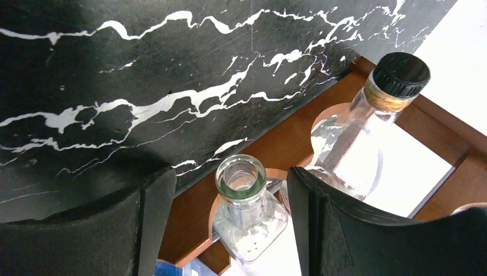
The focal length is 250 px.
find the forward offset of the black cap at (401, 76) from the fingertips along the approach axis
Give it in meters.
~0.034 meters
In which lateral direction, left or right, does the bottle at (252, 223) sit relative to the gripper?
Right
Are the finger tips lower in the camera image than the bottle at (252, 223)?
No
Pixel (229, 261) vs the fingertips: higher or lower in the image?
Lower
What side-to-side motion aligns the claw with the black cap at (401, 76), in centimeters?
9.8 centimeters to the right
